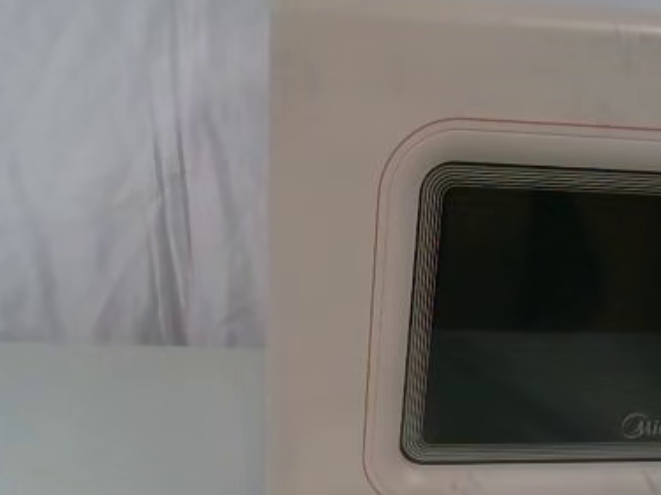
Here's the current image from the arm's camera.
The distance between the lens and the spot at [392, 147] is 238 millimetres.
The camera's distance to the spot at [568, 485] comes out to 290 millimetres.
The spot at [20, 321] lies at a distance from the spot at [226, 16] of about 327 millimetres.
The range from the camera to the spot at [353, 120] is 235 millimetres.
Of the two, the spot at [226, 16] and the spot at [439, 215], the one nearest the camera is the spot at [439, 215].
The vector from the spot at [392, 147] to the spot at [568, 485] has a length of 168 millimetres.
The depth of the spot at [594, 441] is 290 millimetres.
